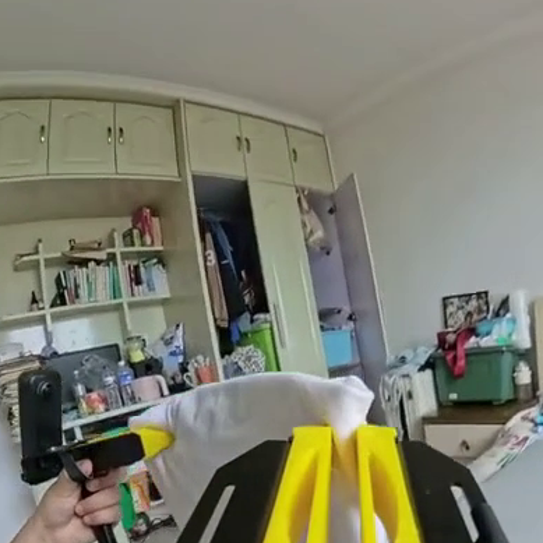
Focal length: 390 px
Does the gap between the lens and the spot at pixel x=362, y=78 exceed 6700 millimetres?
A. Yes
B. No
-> B
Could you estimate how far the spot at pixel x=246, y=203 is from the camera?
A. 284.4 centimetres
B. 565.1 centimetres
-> A
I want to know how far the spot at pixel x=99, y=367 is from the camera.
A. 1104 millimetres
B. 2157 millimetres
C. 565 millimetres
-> B
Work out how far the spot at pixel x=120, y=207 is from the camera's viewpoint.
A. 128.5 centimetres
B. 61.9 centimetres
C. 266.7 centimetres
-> C
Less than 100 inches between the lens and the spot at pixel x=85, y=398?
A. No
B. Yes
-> B
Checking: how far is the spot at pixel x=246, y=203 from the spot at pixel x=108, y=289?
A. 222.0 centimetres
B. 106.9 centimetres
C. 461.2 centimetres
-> B
